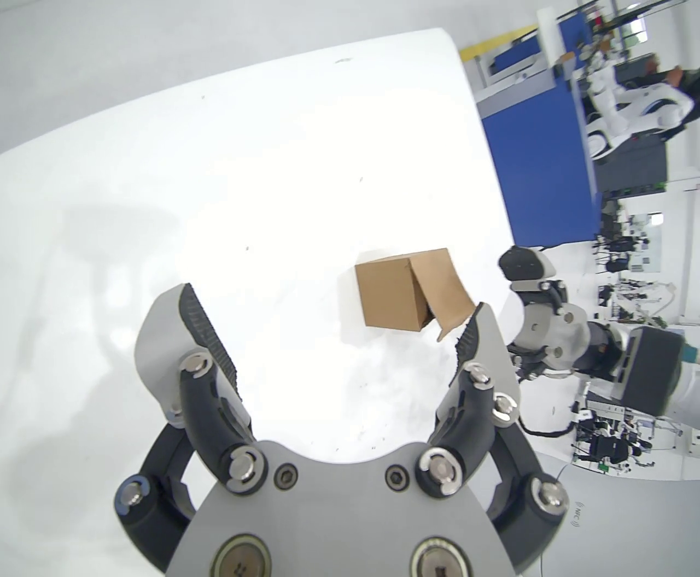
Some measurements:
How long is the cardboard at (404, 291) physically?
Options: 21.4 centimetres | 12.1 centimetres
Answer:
12.1 centimetres
